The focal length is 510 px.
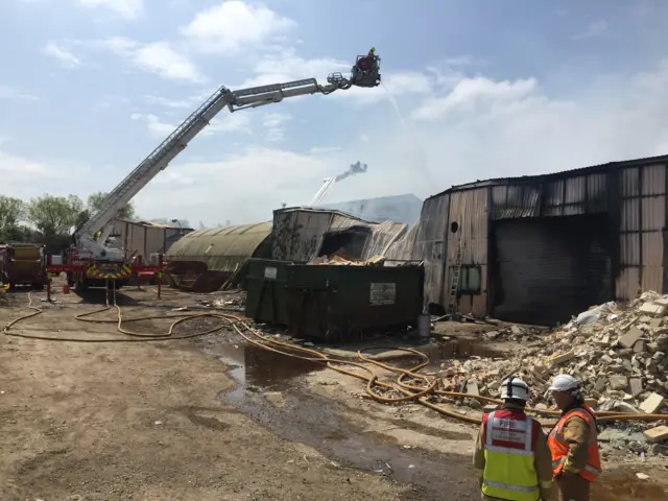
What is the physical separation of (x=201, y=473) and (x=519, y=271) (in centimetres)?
1316

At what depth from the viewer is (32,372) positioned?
798 centimetres

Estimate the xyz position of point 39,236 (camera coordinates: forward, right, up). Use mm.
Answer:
(51469, -29878, 1428)

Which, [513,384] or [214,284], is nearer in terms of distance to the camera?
[513,384]

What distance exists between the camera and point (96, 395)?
694 cm

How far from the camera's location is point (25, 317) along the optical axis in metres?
13.1

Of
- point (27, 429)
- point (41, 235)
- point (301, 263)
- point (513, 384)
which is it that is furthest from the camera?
point (41, 235)

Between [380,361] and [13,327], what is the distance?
8.72m

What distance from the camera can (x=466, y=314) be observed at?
16766 millimetres

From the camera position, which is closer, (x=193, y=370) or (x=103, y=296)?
(x=193, y=370)

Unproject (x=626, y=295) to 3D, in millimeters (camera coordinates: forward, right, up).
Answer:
(12992, 7489, -1161)

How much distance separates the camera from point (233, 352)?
10.8 m

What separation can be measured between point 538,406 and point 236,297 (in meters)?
16.0

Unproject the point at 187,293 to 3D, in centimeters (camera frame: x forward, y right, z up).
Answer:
(2389, -690, -204)

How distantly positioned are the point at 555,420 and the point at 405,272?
6.93 metres

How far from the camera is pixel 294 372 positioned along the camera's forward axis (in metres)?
8.99

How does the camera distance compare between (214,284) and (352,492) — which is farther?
(214,284)

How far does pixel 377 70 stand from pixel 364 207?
49502 mm

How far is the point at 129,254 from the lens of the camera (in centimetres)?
3562

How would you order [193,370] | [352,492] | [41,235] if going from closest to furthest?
[352,492]
[193,370]
[41,235]

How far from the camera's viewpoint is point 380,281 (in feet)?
40.1

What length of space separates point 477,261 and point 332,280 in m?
6.94

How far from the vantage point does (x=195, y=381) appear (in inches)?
315
